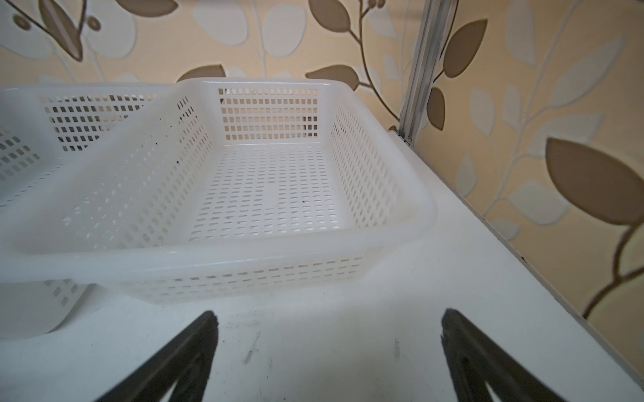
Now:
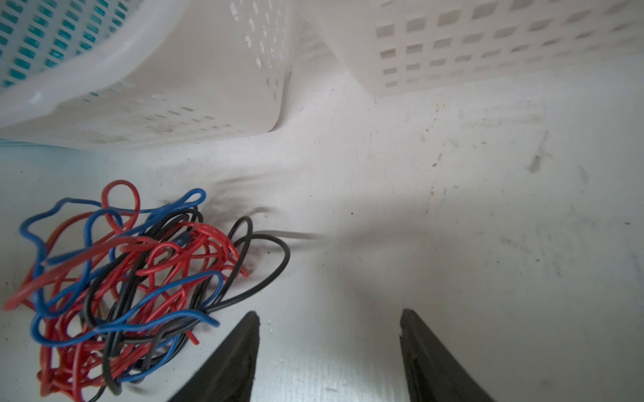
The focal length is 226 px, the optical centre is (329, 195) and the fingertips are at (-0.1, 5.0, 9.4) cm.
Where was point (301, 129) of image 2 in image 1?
[84, 330]
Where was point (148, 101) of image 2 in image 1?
out of view
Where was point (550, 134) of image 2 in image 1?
[260, 334]
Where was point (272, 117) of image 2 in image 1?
[55, 320]
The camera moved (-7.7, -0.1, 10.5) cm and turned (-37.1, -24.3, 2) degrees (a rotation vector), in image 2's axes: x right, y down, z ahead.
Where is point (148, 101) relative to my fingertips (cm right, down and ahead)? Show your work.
Match in image 1: out of view, so can't triangulate
Depth by eye ≈ 10.5 cm
Right of the camera ≈ -8.5 cm
Down from the camera ≈ -4.1 cm
Offset = (right, down, depth) − fingertips = (-8.5, -4.1, 10.5) − (-0.1, 5.0, 9.4) = (-8.4, -9.1, 1.1) cm
Would closing now pinch that exact spot? no
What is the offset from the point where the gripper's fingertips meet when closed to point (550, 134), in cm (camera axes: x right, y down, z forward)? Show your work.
Match in image 1: (260, 334)
Lens distortion: small
With the camera's turn undone = (260, 334) rotated by (37.1, 24.3, -2) degrees = (366, 170)
Parallax in x = 366 − 550 = -184 px
Pixels from centre = 366 − 329 = 37 px
Depth = (focal length × move right − pixels from centre × move ahead) ÷ parallax = (226 × (-7.7) − 37 × 10.5) ÷ (-184) = (-1740.2 − 388.5) ÷ (-184) = -2128.7 ÷ (-184) = 11.6 cm
Right of the camera ≈ 11.4 cm
Down from the camera ≈ -2.9 cm
Offset = (right, down, depth) − fingertips = (11.4, -2.9, 11.6) − (-0.1, 5.0, 9.4) = (11.5, -7.9, 2.2) cm
Would closing now pinch that exact spot? no
